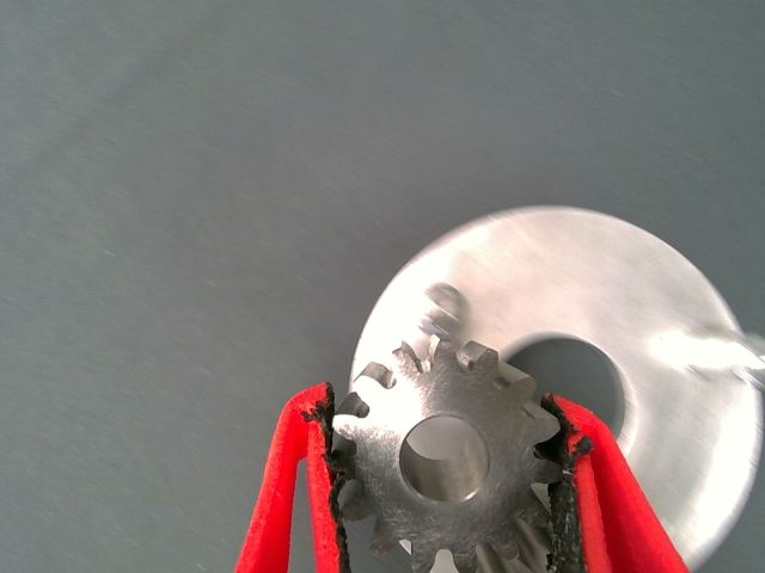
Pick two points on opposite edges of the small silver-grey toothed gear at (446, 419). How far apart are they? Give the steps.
Physical span ~ 3.5 cm
Opposite edges: (446, 342), (446, 548)
Span in the image = 548 - 342 = 206 px
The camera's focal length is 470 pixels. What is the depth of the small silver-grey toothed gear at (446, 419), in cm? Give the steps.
Depth = focal length * physical span / span in the image = 470 * 3.5 / 206 = 8.0 cm
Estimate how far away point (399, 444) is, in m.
0.079
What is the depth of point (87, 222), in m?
0.160
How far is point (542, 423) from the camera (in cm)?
7.9
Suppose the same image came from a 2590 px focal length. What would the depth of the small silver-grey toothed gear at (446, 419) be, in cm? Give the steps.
Depth = focal length * physical span / span in the image = 2590 * 3.5 / 206 = 44.0 cm
